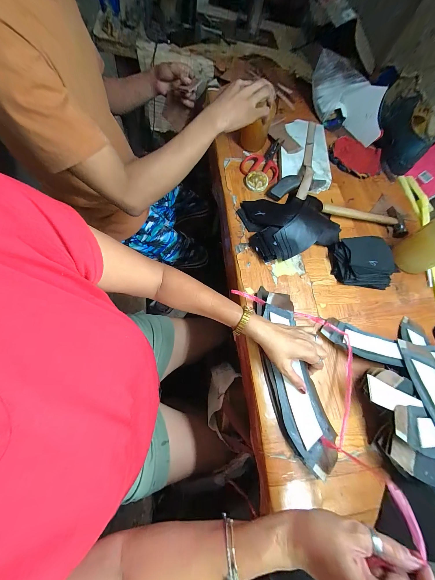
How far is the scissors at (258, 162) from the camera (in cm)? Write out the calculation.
Opposite edges: (272, 138), (272, 185)
True size across the view ~ 13.1 cm
Apparent size = 185 - 138 = 47 px
Focal length ~ 210 px
Distance from the camera = focal length * true size / apparent size = 210 * 13.1 / 47 = 58.5 cm
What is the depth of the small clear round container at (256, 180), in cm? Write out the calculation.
Opposite edges: (244, 181), (268, 181)
True size across the view ~ 6.4 cm
Apparent size = 268 - 244 = 24 px
Distance from the camera = focal length * true size / apparent size = 210 * 6.4 / 24 = 56.0 cm
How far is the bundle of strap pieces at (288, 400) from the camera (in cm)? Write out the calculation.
Opposite edges: (260, 287), (324, 479)
True size across the view ~ 37.1 cm
Apparent size = sqrt((324 - 260)**2 + (479 - 287)**2) = 202 px
Distance from the camera = focal length * true size / apparent size = 210 * 37.1 / 202 = 38.6 cm
